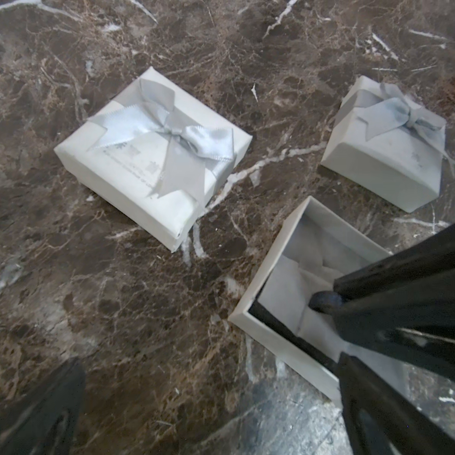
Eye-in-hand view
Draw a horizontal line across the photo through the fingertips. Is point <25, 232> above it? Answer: yes
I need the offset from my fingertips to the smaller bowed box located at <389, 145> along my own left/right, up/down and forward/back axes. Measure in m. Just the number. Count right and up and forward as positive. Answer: (+0.125, +0.054, +0.120)
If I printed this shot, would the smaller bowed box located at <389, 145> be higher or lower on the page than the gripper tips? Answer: higher
